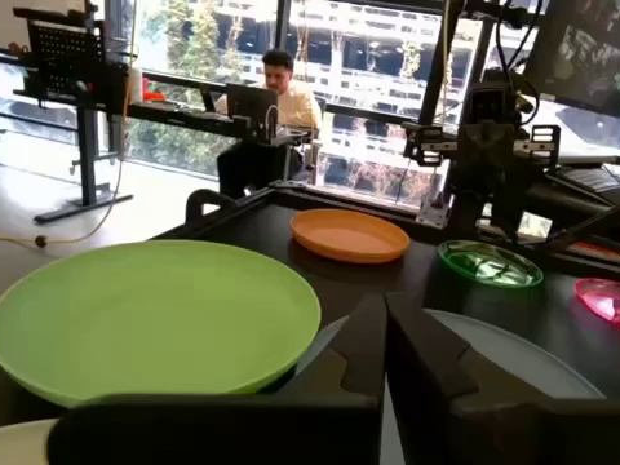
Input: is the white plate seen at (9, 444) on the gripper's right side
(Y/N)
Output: N.
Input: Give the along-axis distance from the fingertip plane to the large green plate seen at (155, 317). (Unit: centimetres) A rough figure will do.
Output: 25 centimetres from the fingertips.
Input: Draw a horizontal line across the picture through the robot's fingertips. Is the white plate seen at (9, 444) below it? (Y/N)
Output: Y.
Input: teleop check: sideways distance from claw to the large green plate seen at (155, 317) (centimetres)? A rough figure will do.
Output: About 19 centimetres to the left.
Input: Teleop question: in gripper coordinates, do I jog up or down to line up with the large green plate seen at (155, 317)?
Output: Move the gripper down.
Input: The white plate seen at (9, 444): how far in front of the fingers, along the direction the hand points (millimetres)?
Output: About 91 millimetres along the axis.
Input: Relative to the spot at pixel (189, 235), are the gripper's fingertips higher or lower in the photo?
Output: In the photo, the gripper's fingertips appear lower than the spot at pixel (189, 235).
